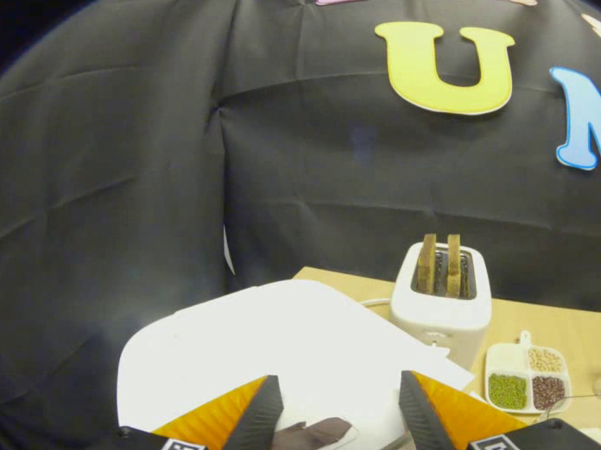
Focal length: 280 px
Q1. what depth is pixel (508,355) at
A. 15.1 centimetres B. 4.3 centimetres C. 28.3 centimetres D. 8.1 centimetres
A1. C. 28.3 centimetres

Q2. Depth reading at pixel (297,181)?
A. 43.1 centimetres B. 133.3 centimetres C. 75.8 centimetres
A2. C. 75.8 centimetres

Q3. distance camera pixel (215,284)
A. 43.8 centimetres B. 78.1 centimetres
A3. B. 78.1 centimetres

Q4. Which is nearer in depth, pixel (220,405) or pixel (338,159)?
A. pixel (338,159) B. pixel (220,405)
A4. B. pixel (220,405)

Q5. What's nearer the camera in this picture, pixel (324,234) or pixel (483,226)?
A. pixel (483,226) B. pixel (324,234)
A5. A. pixel (483,226)

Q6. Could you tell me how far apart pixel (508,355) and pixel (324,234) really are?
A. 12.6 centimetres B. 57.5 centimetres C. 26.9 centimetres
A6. B. 57.5 centimetres

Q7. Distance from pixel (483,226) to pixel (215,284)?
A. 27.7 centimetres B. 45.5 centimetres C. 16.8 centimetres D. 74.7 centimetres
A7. D. 74.7 centimetres

